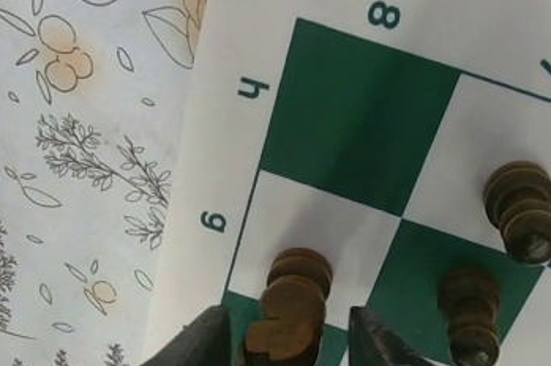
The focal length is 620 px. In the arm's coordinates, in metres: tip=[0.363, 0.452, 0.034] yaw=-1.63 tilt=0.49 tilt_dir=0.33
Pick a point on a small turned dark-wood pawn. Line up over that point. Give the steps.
Small turned dark-wood pawn: pixel (518, 194)
Where the gripper would land: (284, 322)
Gap right in the image ~ 0.050 m
Gap up in the image ~ 0.034 m
Image right, in the arm's axes = (cos(yaw), sin(yaw)) = (cos(-1.63), sin(-1.63)) = (-0.059, -0.998)
Image up, in the arm's axes = (-sin(yaw), cos(yaw)) = (0.998, -0.059)
Move = gap right * image right + gap up * image up = 0.050 * (-0.059, -0.998) + 0.034 * (0.998, -0.059) = (0.031, -0.052) m
Goal = tip + move = (0.363, 0.452) + (0.031, -0.052) = (0.394, 0.400) m
Distance to move = sqrt(0.031**2 + (-0.052)**2) = 0.061 m
Lined up before moving (within 0.02 m)? 0.061 >= 0.02, so no
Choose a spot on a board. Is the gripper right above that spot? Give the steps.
Board: pixel (374, 73)
Where the gripper would land: (284, 322)
Gap right in the image ~ 0.018 m
Gap up in the image ~ 0.057 m
Image right, in the arm's axes = (cos(yaw), sin(yaw)) = (cos(-1.63), sin(-1.63)) = (-0.059, -0.998)
Image up, in the arm's axes = (-sin(yaw), cos(yaw)) = (0.998, -0.059)
Move = gap right * image right + gap up * image up = 0.018 * (-0.059, -0.998) + 0.057 * (0.998, -0.059) = (0.056, -0.021) m
Goal = tip + move = (0.363, 0.452) + (0.056, -0.021) = (0.419, 0.431) m
Distance to move = sqrt(0.056**2 + (-0.021)**2) = 0.060 m
Lined up (within 0.02 m)? 0.060 >= 0.02, so no
